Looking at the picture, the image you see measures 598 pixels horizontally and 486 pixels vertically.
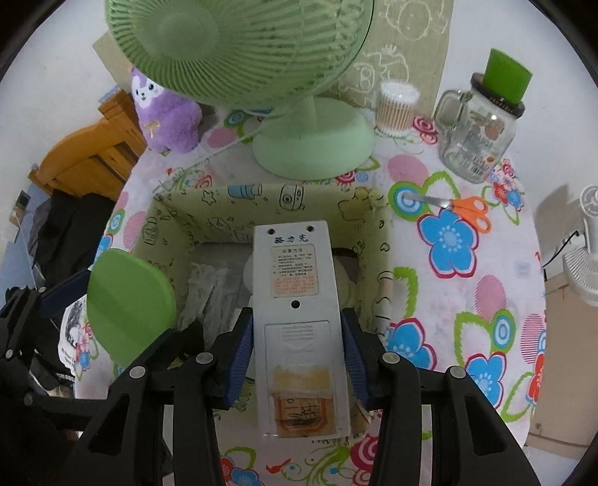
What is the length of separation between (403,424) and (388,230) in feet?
0.355

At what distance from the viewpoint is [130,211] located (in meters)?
0.312

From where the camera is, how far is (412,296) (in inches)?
8.14

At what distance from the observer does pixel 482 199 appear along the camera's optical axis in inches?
9.04

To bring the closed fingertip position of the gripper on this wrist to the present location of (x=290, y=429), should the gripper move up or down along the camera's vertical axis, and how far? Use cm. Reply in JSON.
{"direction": "down", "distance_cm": 4.7}

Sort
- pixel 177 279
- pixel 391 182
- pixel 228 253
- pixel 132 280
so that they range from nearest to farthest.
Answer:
pixel 132 280
pixel 177 279
pixel 228 253
pixel 391 182

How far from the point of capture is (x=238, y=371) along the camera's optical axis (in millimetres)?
80

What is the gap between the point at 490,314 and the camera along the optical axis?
18.2 cm

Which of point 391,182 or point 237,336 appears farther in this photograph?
point 391,182

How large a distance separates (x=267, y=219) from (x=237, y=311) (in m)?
0.091

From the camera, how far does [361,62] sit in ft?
0.799

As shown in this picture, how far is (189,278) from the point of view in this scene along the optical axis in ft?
0.733

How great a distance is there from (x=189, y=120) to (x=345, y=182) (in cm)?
26.3

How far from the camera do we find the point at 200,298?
0.212m

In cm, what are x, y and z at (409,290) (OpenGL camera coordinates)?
(11.2, -3.5, -20.9)

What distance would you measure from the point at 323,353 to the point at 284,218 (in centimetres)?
10.5

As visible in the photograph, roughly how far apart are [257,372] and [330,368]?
3.5 cm

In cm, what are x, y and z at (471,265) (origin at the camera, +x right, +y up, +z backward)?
(19.5, -1.1, -20.5)

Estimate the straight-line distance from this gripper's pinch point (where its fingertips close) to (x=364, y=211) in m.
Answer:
0.083

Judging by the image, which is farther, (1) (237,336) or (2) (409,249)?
(2) (409,249)

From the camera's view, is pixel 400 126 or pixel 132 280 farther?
pixel 400 126

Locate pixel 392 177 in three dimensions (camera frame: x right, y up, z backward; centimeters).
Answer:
(11.8, 9.8, -25.8)

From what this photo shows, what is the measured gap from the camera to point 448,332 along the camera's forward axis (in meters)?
0.187

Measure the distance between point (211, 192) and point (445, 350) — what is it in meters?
0.258

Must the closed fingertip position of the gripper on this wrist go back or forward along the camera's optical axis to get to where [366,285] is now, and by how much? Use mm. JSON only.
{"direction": "forward", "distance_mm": 22}

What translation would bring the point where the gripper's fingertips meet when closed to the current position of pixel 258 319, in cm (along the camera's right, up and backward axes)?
(-2.0, 0.6, 2.0)

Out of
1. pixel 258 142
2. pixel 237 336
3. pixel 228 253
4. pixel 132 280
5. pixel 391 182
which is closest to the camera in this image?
pixel 237 336
